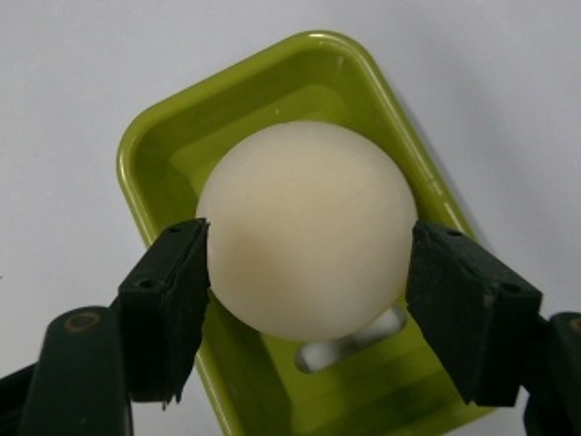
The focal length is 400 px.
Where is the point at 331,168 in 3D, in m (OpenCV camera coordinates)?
(0.011, -0.014, 0.112)

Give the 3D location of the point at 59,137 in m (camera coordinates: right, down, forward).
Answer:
(-0.102, -0.036, 0.167)

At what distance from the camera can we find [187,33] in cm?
17.1

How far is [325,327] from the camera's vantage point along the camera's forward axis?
4.43 inches

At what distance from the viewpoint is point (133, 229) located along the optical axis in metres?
0.16

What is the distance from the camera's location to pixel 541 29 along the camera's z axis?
6.34 inches

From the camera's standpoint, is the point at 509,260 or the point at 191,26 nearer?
the point at 509,260

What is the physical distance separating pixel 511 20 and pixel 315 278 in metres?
0.14

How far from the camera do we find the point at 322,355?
5.71 inches

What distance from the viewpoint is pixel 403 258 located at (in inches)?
3.82

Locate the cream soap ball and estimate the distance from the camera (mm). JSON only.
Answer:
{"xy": [307, 226], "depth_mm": 109}

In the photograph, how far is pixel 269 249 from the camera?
0.362ft

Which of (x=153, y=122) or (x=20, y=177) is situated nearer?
(x=153, y=122)

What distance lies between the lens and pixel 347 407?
0.14m

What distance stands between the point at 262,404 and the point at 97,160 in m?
0.12

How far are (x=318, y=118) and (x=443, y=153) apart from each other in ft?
0.17

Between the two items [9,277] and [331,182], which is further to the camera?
[9,277]

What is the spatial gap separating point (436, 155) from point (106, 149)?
0.447 ft
